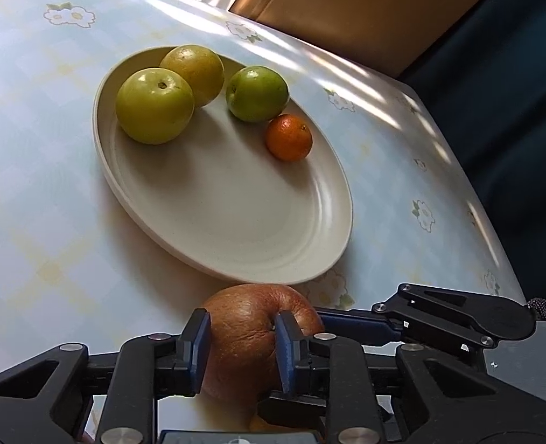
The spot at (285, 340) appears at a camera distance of 11.9 cm.
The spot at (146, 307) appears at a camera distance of 20.0 cm.
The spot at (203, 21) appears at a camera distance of 38.3 cm.
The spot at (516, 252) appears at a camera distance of 62.9 cm.
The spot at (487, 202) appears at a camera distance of 64.7 cm.
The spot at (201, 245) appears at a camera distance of 23.4 cm.
